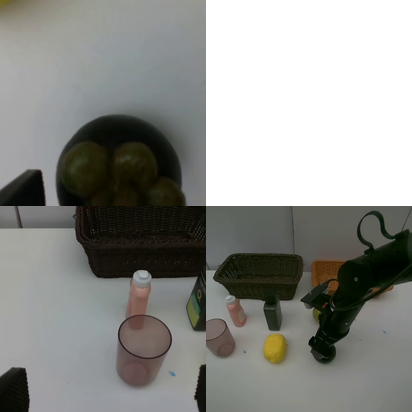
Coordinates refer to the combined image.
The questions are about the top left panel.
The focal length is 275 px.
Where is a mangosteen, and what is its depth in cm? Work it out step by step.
Position in the image: (119, 170)
Endpoints: (114, 158), (157, 169)
Size in the image = √((157 - 114)² + (169 - 158)²) = 44 px
True size ≈ 2.0 cm
Distance = focal length × true size / size in the image = 275 × 2.0 / 44 = 12.5 cm
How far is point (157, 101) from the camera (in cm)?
16.8
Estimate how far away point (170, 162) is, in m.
0.14
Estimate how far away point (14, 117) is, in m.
0.17
